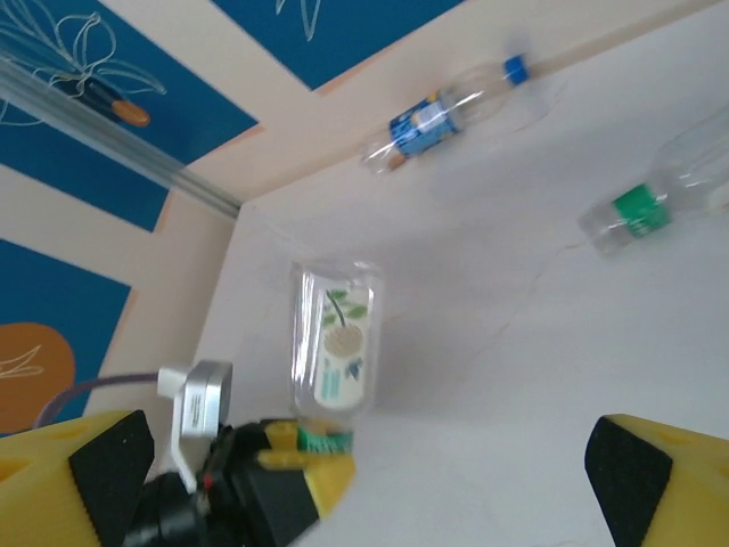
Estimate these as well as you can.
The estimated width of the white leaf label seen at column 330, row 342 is 2.9 cm.
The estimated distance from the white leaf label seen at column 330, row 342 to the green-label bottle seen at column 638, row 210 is 25.8 cm.
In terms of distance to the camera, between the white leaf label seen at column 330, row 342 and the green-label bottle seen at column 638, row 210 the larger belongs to the green-label bottle.
